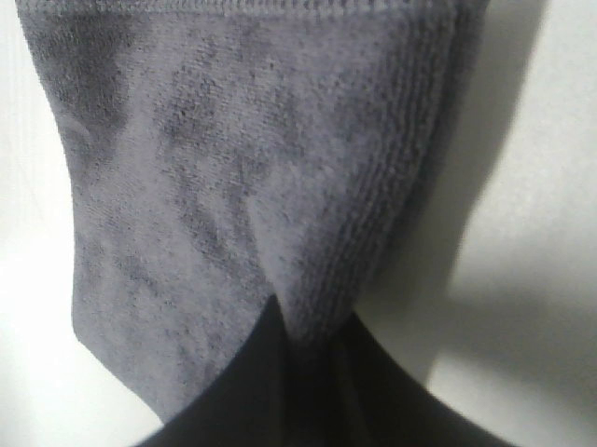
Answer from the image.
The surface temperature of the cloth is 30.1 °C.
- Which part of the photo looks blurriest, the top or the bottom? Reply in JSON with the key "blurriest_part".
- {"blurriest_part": "bottom"}
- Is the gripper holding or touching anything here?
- The dark, blurry shape at the bottom, probably the gripper, appears to be touching or pinching the cloth.
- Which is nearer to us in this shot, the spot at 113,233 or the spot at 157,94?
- The spot at 157,94.
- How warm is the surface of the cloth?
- The surface of the cloth is at 30.1 °C.
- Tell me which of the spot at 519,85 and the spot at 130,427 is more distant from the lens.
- The spot at 130,427.
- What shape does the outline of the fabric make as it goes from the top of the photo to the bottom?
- Wide, tapering downwards
